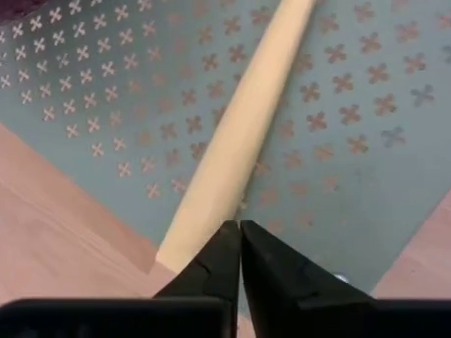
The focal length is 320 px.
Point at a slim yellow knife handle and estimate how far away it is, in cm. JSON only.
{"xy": [249, 129], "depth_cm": 11.7}
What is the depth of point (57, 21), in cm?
15.0
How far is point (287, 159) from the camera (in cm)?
11.8
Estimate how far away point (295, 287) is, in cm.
6.2
